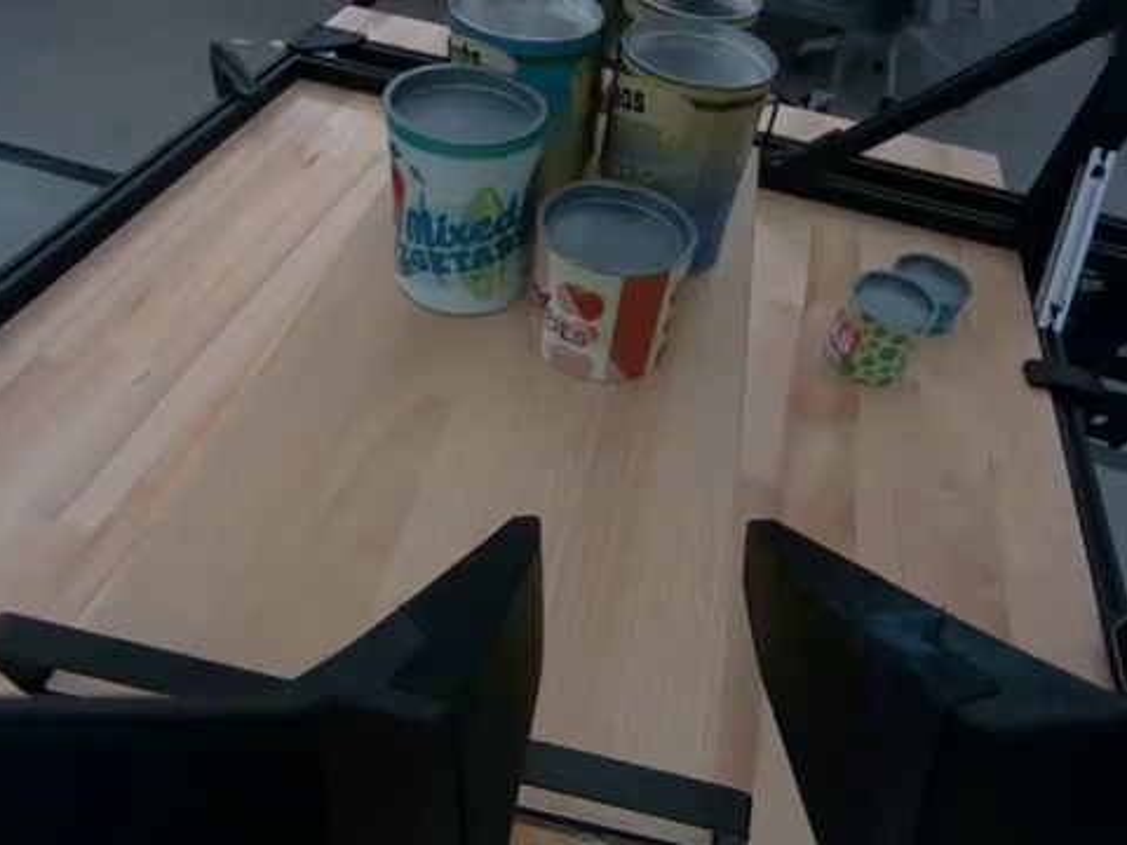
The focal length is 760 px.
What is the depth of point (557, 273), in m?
0.293
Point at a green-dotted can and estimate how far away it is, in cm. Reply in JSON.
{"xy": [888, 315], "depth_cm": 53.1}
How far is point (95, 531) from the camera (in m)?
0.412
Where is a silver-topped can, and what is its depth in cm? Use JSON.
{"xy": [693, 66], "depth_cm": 31.8}
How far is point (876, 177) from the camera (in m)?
0.739
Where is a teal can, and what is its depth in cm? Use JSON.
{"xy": [527, 38], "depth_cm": 30.8}
